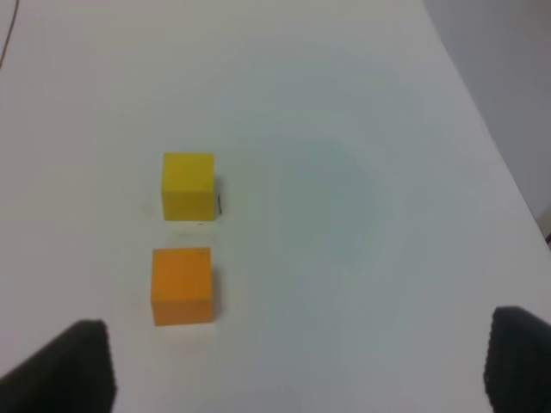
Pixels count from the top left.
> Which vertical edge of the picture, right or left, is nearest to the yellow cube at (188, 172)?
Left
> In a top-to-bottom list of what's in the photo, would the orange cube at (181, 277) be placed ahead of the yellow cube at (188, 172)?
No
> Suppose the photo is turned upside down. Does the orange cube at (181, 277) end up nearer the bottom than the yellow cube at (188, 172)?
No
